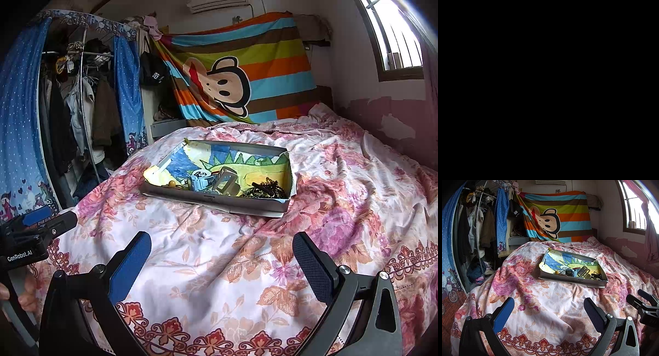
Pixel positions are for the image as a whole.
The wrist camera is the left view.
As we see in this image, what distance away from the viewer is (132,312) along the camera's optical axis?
0.123m

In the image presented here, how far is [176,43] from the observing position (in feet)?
4.022

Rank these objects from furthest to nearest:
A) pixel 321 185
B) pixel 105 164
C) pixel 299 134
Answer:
pixel 105 164 > pixel 299 134 > pixel 321 185

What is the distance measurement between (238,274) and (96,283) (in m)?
0.161

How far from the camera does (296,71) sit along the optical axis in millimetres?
1303

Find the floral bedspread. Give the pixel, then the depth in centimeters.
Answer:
(219, 241), 27.8 centimeters

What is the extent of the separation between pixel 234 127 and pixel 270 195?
1.100 metres

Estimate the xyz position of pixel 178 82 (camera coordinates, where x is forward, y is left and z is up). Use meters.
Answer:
(1.257, 0.368, 0.897)

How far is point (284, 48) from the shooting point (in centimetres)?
122.0

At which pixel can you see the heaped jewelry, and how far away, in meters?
(269, 189), 0.346 meters

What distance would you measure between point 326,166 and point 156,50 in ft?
5.622

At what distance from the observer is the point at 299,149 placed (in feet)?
2.334

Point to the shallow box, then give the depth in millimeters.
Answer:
(219, 199), 341 millimeters

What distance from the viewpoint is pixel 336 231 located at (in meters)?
0.213

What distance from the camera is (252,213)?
32.9cm

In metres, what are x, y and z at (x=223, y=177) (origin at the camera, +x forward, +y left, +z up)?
(0.351, -0.007, 0.016)

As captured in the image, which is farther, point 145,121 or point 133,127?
point 145,121

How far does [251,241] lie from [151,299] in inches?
6.47

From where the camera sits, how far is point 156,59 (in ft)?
3.770

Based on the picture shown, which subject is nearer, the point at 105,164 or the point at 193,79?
the point at 105,164
